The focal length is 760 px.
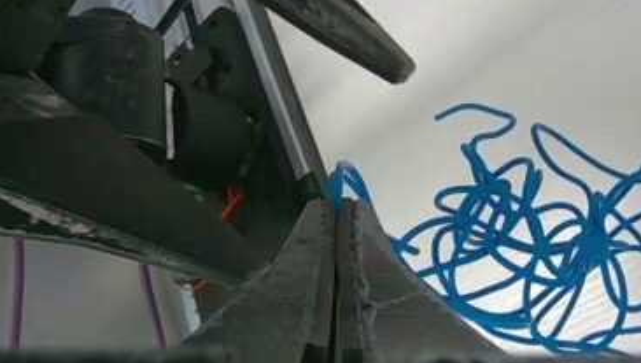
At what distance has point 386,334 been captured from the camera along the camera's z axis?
0.08 m

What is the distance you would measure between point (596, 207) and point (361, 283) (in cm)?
26.0

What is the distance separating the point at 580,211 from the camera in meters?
0.34

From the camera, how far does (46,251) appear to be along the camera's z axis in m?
0.63

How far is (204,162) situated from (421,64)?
0.451 feet

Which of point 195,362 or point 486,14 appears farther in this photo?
point 486,14

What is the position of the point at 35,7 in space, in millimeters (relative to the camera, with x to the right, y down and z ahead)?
(-66, -41, 176)

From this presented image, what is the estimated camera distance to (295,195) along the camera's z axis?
446 mm

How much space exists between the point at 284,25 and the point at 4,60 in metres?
0.32

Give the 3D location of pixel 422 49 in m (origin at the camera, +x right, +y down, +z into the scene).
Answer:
(0.056, -0.072, 0.407)

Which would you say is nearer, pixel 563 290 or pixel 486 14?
pixel 563 290

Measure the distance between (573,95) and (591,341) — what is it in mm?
110

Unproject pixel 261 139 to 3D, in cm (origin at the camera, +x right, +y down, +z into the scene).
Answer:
(-3.5, -2.6, 46.4)

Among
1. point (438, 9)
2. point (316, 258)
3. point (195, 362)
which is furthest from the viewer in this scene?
point (438, 9)

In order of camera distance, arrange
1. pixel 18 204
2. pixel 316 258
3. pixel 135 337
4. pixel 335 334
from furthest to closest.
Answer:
pixel 135 337
pixel 18 204
pixel 316 258
pixel 335 334

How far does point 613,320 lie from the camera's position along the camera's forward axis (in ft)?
1.05

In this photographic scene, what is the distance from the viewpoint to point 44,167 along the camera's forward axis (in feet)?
0.52

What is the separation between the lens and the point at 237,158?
0.46 metres

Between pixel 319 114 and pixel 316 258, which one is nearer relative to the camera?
pixel 316 258

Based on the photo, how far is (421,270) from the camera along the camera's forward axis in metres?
0.39

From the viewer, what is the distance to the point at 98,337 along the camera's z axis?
56.2 centimetres

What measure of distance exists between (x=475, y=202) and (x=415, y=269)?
47 mm
